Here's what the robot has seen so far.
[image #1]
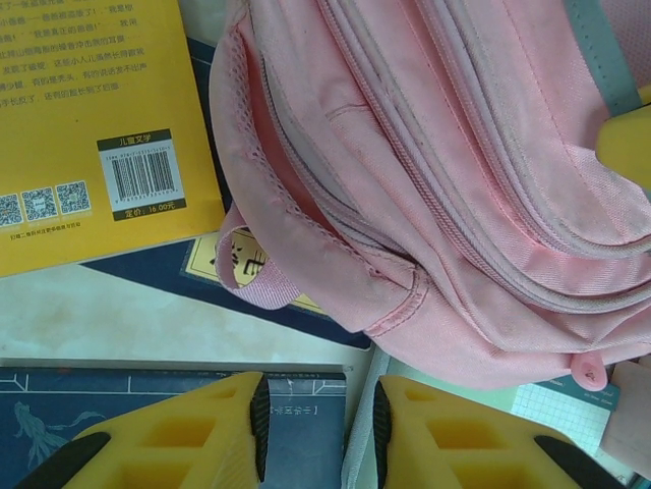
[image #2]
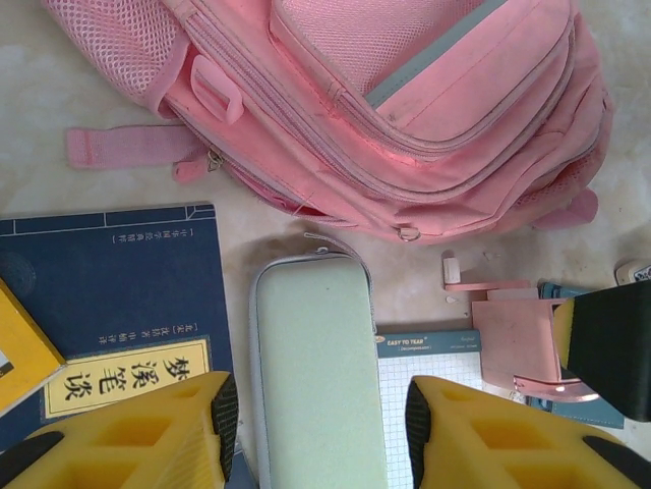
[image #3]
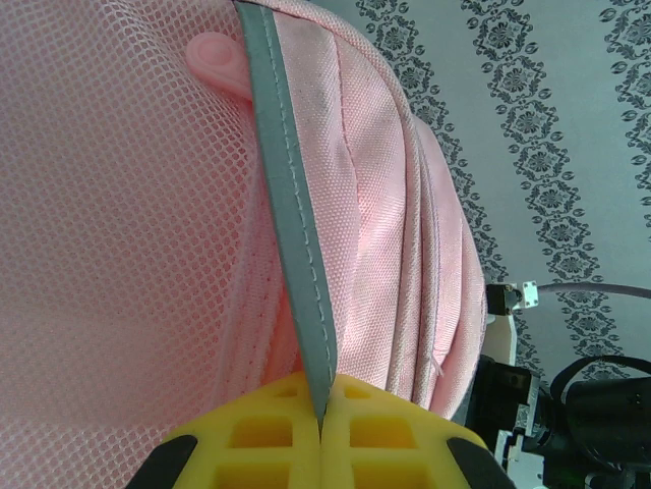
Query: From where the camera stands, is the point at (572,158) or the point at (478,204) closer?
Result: The point at (572,158)
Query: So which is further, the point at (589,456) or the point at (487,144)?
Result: The point at (487,144)
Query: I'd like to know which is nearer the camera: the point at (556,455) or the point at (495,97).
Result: The point at (556,455)
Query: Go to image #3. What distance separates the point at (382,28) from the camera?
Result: 0.575 m
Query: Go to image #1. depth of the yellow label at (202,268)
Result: 0.211 m
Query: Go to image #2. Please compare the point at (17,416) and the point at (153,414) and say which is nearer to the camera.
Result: The point at (153,414)
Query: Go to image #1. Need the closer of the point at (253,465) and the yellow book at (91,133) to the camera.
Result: The point at (253,465)
